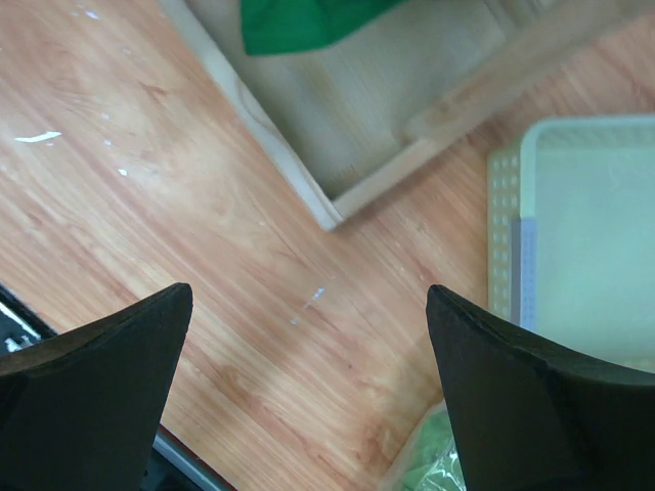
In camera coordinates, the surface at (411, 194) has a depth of 0.343 meters.
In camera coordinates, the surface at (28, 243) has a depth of 0.326 meters.
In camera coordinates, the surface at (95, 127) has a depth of 0.322 meters.
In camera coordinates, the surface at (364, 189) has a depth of 0.288 meters.
